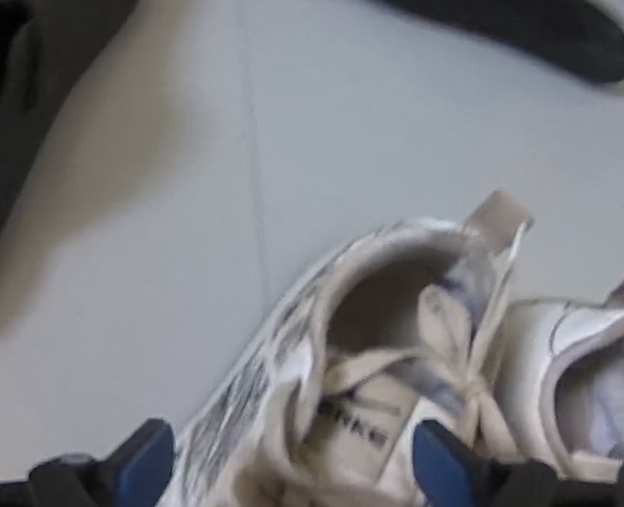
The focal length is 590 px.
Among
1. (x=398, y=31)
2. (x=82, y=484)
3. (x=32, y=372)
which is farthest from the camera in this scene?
(x=398, y=31)

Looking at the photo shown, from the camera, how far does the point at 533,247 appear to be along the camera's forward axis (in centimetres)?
38.3

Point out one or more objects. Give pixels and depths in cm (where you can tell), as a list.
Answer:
- patterned beige sneaker (376,367): 20.8 cm
- white sneaker (590,359)

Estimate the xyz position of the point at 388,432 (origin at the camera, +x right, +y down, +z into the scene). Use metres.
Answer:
(0.027, 0.063, 0.200)

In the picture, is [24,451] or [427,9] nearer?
[24,451]

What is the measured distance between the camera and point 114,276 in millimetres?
299

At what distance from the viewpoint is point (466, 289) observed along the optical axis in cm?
22.8

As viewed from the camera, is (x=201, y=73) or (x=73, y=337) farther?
(x=201, y=73)

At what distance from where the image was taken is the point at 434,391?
20.6 centimetres

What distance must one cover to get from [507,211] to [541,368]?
74 mm

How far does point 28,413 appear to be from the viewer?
0.858ft

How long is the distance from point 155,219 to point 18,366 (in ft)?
0.360

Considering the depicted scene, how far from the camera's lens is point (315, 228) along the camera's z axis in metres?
0.346

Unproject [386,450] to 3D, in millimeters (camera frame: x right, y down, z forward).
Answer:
(27, 69, 198)

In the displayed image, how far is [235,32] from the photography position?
0.380m

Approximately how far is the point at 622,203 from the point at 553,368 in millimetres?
252

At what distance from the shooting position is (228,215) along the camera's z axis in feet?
1.087

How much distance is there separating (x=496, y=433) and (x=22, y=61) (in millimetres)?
261
